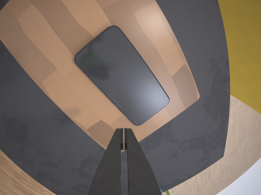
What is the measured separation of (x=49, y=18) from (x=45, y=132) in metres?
0.181

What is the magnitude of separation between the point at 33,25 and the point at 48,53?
4.7 centimetres

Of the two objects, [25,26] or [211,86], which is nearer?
[25,26]

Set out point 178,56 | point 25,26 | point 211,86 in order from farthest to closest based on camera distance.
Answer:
point 211,86, point 178,56, point 25,26

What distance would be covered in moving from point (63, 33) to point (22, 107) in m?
0.134

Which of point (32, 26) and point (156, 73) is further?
point (156, 73)

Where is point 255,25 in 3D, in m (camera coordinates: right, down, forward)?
(0.442, -0.261, 0.336)

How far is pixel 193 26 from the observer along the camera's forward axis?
0.202 m

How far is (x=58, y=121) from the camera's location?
0.213 meters

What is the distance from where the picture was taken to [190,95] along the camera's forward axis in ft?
0.838

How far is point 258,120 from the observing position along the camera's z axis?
72.98 inches

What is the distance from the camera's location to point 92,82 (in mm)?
202

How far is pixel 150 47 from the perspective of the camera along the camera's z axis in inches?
7.90

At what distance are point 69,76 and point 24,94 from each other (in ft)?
0.261

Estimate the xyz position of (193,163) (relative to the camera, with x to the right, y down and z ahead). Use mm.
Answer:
(186, 191, 367)

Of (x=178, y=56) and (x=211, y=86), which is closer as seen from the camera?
(x=178, y=56)

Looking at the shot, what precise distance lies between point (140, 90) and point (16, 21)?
0.210 meters

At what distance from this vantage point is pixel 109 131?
0.802 ft

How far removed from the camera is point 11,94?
173 mm

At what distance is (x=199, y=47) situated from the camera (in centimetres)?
22.0

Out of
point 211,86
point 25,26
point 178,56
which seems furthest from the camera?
point 211,86

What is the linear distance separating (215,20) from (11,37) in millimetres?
325

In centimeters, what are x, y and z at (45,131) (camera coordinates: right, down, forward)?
(-14.4, 5.8, 21.4)
